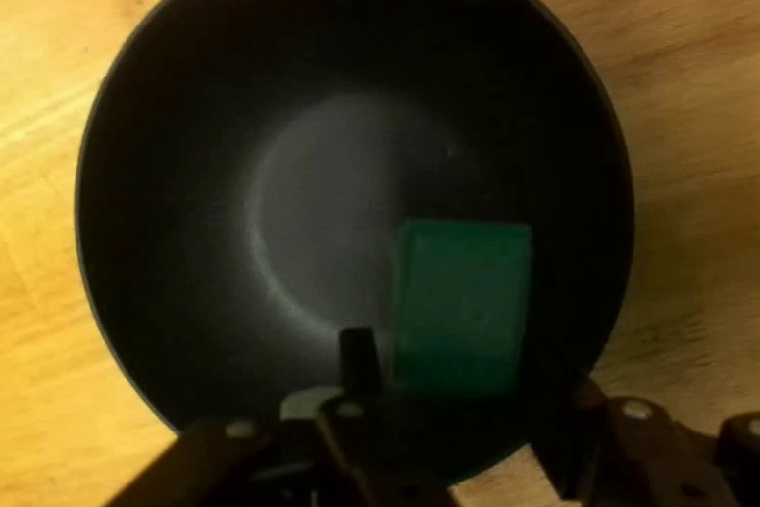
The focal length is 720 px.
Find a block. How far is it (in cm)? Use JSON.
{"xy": [463, 310], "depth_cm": 16.0}
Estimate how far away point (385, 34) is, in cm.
24.0
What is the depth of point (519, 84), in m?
0.226
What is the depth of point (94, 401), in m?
0.336
